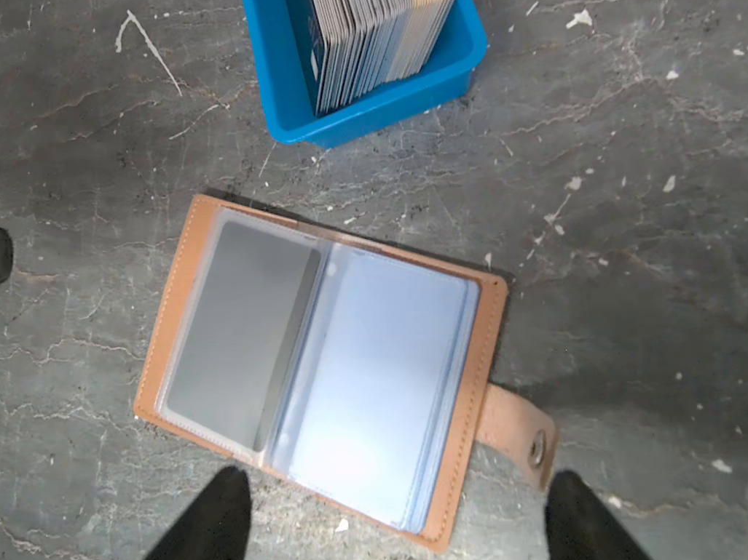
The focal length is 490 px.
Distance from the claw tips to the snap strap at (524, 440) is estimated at 114 mm.
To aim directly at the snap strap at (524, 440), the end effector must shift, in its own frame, down.
